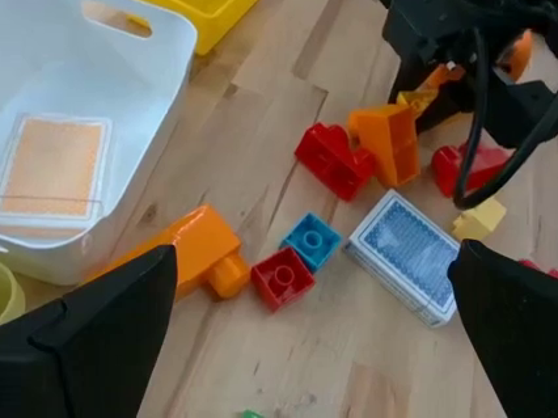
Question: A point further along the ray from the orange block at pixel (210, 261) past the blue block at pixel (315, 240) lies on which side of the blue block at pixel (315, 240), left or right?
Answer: right

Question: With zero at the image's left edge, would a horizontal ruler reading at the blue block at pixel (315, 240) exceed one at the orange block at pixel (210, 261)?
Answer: yes

